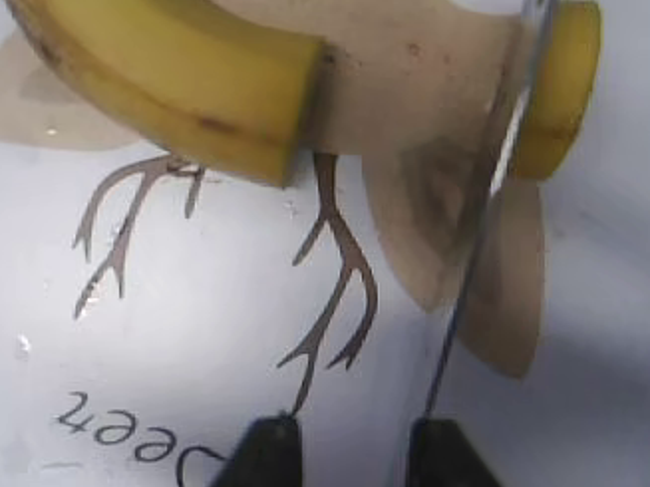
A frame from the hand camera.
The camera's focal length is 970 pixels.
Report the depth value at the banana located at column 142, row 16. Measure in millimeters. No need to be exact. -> 191 millimetres.
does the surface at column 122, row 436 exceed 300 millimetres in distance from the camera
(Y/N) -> N.
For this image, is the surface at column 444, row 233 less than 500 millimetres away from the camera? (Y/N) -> Y.
